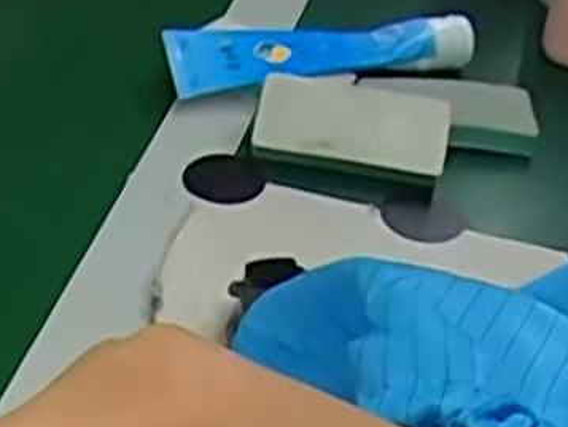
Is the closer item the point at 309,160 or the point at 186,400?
the point at 186,400

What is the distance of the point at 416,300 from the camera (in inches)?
8.34

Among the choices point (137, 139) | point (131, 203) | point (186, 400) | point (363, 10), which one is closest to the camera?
point (186, 400)

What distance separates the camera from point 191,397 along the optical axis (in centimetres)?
12.5

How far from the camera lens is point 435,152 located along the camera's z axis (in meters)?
0.535

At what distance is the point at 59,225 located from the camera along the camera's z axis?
76.5cm

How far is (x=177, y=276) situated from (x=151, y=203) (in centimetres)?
5.8

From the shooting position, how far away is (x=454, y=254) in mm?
516

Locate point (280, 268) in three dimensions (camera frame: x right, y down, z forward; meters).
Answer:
(-0.001, 0.023, 0.466)

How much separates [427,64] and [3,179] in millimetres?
326

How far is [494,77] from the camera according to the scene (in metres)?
0.589

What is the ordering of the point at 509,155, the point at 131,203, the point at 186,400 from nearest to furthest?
the point at 186,400
the point at 131,203
the point at 509,155

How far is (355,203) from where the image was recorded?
0.519 meters

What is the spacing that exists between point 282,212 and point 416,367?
1.030ft

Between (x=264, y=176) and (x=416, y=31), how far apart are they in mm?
130

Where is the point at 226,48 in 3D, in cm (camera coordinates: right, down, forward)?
(-3.0, -8.6, 59.2)

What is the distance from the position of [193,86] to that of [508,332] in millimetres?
370

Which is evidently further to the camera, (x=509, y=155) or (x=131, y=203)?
(x=509, y=155)

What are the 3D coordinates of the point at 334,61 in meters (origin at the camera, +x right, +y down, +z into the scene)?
(0.026, -0.078, 0.582)

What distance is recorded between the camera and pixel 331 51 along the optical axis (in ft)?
1.930

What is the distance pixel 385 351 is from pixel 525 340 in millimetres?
38

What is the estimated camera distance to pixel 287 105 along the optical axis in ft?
1.746

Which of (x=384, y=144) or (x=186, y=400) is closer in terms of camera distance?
(x=186, y=400)
